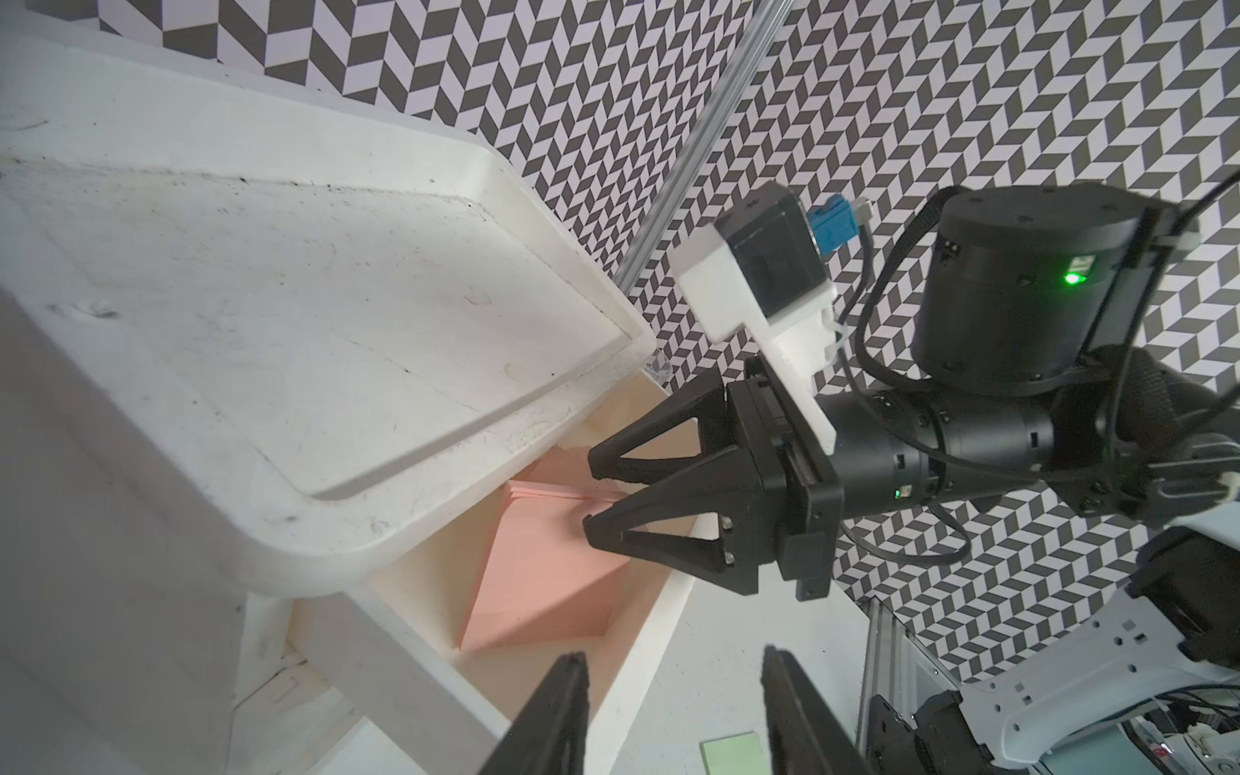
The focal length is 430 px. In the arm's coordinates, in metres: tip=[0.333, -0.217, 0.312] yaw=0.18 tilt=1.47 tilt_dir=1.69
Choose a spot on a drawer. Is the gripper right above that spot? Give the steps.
Drawer: pixel (376, 636)
Spot straight below the gripper: (555, 762)
Gap right in the picture ~ -0.059 m
Gap up in the picture ~ 0.029 m
Picture right, in the arm's axes = (cos(yaw), sin(yaw)) = (cos(0.18), sin(0.18)) = (0.984, 0.179)
Picture up, in the arm's axes = (-sin(yaw), cos(yaw)) = (-0.179, 0.984)
Move = gap right * picture right + gap up * picture up = -0.059 * (0.984, 0.179) + 0.029 * (-0.179, 0.984) = (-0.063, 0.018) m
New position = tip + move = (0.333, -0.217) + (-0.063, 0.018) = (0.270, -0.199) m
Length of the move = sqrt((-0.063)**2 + 0.018**2) = 0.066 m
Lined up (within 0.02 m)? 0.066 >= 0.02, so no
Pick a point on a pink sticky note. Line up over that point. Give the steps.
Pink sticky note: pixel (549, 588)
Spot straight below the gripper: (555, 762)
Gap right in the picture ~ 0.004 m
Gap up in the picture ~ 0.093 m
Picture right, in the arm's axes = (cos(yaw), sin(yaw)) = (cos(0.18), sin(0.18)) = (0.984, 0.179)
Picture up, in the arm's axes = (-sin(yaw), cos(yaw)) = (-0.179, 0.984)
Move = gap right * picture right + gap up * picture up = 0.004 * (0.984, 0.179) + 0.093 * (-0.179, 0.984) = (-0.013, 0.092) m
New position = tip + move = (0.333, -0.217) + (-0.013, 0.092) = (0.320, -0.125) m
Length of the move = sqrt((-0.013)**2 + 0.092**2) = 0.093 m
Lined up to begin with (within 0.02 m)? 0.093 >= 0.02, so no
